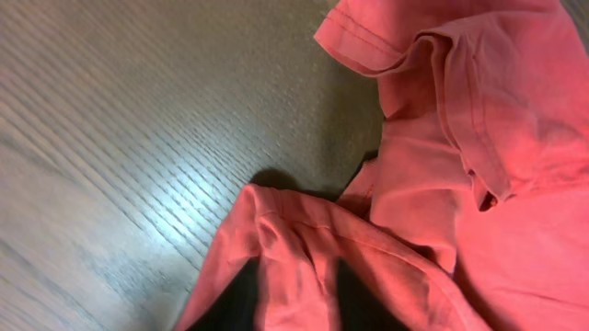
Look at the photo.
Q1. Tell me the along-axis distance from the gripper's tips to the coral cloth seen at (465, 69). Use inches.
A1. About 3.2in along the axis.

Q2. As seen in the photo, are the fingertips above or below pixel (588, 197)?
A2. The fingertips appear below pixel (588, 197) in the photo.

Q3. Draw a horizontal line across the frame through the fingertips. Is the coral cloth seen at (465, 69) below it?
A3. No.

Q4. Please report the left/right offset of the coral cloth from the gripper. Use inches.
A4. Close to 3.3in to the right.

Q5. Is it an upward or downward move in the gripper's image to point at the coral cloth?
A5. I'd say up.

